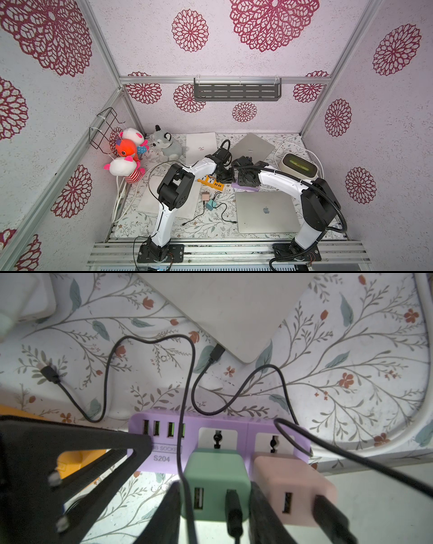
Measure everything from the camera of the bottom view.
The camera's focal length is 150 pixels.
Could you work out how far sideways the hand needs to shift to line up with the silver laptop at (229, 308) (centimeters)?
1.3 to the right
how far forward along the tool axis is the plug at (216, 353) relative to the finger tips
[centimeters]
9.5
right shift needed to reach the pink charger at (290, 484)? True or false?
True
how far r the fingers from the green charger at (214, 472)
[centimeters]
1.5
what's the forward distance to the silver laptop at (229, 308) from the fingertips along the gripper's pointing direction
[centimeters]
11.0
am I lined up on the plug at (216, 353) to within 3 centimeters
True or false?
False
